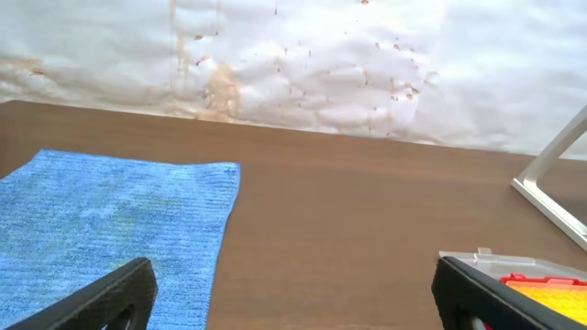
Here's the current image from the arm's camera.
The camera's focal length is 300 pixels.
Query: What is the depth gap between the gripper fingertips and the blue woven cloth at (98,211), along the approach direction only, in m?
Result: 0.203m.
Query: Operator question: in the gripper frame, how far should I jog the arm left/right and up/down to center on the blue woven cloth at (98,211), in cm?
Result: 23.7cm to the left / 12.9cm down.
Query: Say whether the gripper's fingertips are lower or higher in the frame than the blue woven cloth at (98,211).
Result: Lower.
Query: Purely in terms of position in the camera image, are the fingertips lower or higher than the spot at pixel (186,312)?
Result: Higher.
